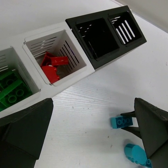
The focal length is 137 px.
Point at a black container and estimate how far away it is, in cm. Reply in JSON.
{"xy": [121, 54], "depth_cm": 29.9}
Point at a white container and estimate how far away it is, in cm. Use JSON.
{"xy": [72, 78], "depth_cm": 23.0}
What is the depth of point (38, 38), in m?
0.22
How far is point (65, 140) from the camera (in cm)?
32.5
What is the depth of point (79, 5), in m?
0.44
